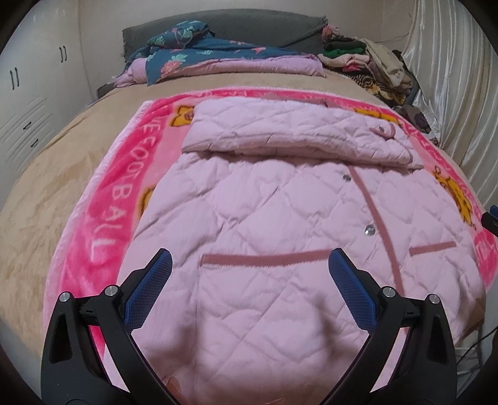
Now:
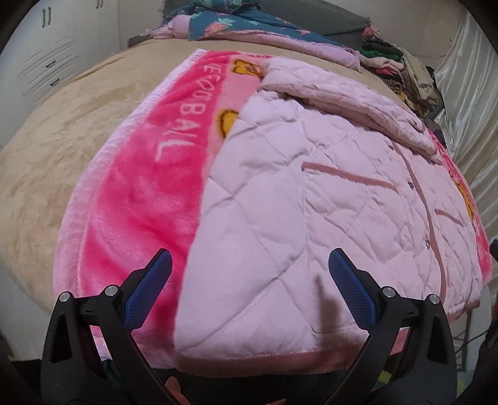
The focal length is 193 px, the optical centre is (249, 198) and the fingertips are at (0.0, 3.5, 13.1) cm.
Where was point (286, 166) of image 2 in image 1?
[179, 268]
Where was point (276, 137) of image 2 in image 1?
[174, 230]
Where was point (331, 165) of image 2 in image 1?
[236, 250]
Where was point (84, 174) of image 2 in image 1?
[49, 271]
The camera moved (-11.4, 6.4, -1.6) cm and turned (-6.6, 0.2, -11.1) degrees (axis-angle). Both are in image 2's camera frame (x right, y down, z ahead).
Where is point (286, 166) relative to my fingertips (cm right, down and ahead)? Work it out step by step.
Match in image 1: (179, 268)
Lens distortion: too large to triangulate
Depth ≈ 18.4 cm
Right of the camera = (x - centre x) * depth / focal length = (286 - 249) * 18.4 / 193 = 3.5 cm
Down from the camera = (y - centre y) * depth / focal length = (166 - 198) * 18.4 / 193 = -3.1 cm
From the fingertips = (right, down, depth) - fingertips = (3.5, -3.1, 18.4) - (0.0, 3.5, 13.1) = (3.5, -6.6, 5.3) cm
Between the fingers? no
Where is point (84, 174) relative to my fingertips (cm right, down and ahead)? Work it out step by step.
Match in image 1: (49, 271)
Lens distortion: too large to triangulate
Depth ≈ 17.9 cm
Right of the camera ≈ -21.2 cm
Down from the camera ≈ -3.0 cm
From the fingertips = (right, down, depth) - fingertips = (-21.2, -3.0, 17.9) - (0.0, 3.5, 13.1) = (-21.2, -6.5, 4.8) cm
Between the fingers? no
